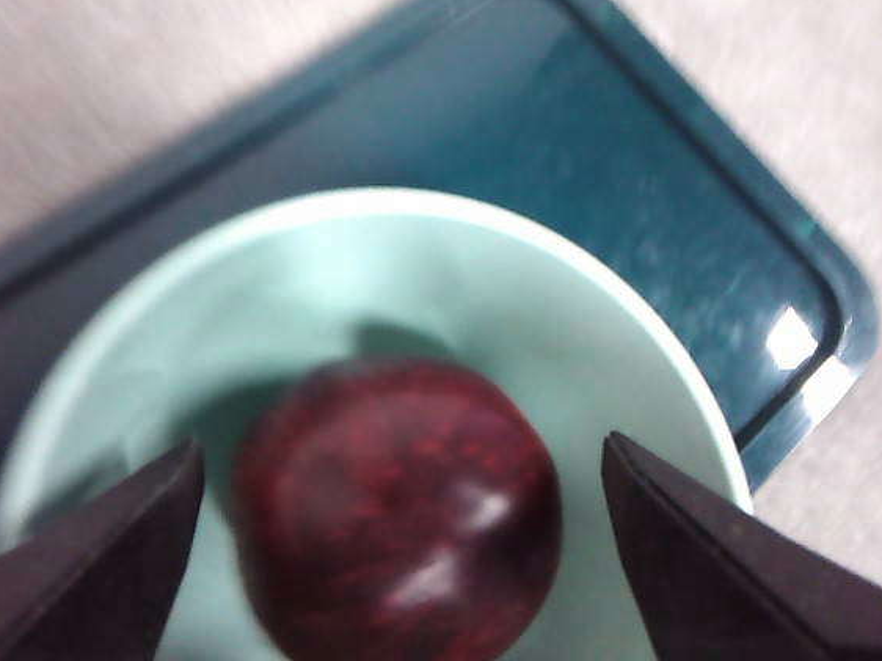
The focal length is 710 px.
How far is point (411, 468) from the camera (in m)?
0.12
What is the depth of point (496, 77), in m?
0.21
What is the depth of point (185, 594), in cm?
15.5
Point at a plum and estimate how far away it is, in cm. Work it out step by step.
Pixel: (399, 512)
Edge pixels: (234, 510), (561, 510)
Size in the image = 561 - 234 = 327 px
Real size: about 5.7 cm
Distance = focal length * real size / size in the image = 710 * 5.7 / 327 = 12.4 cm
